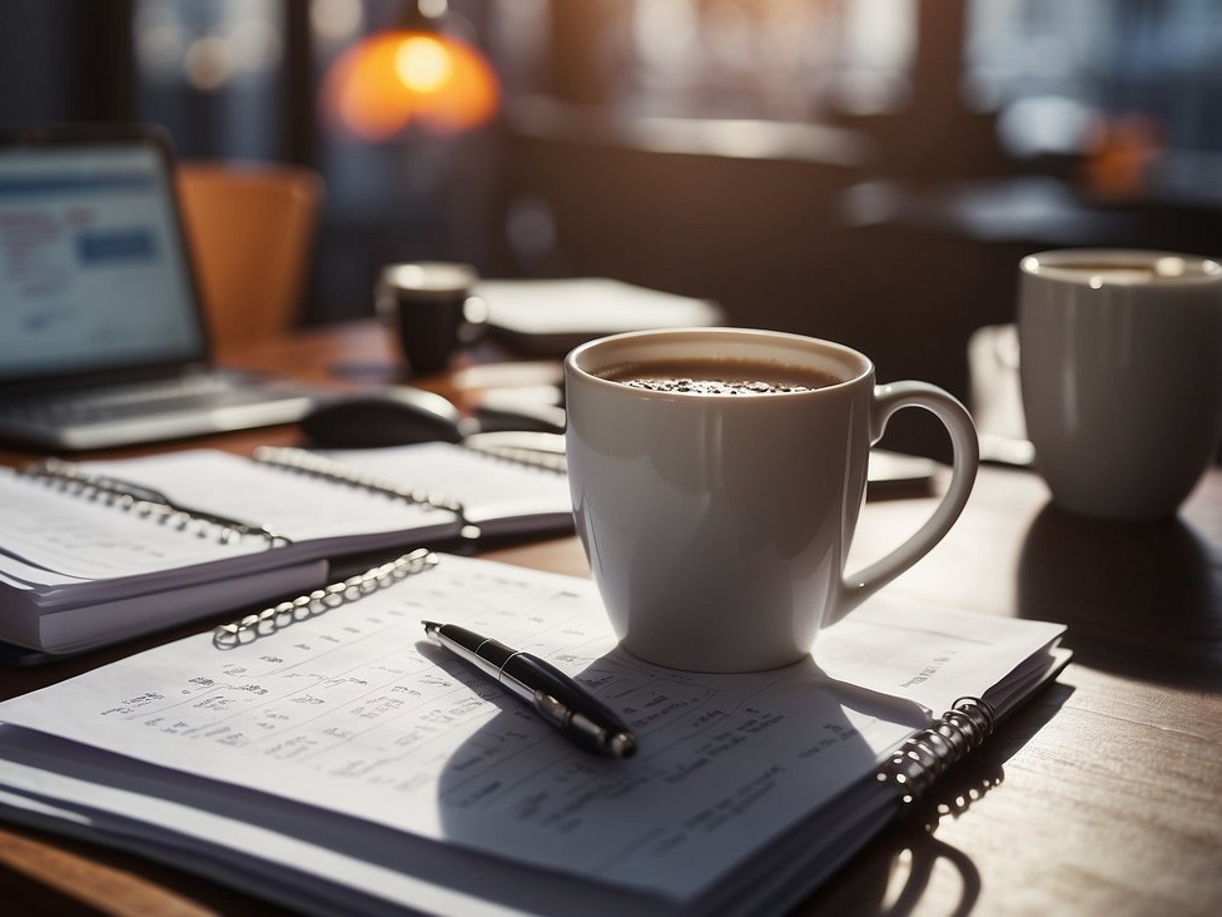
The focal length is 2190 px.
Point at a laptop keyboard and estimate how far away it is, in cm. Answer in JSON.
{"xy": [123, 400], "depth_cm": 139.4}
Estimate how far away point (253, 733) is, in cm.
87.6
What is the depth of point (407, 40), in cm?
168.8
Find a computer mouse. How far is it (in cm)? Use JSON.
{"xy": [385, 419], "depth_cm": 126.5}
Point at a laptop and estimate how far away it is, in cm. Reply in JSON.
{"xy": [36, 291], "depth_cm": 144.4}
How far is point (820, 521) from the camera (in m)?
0.92
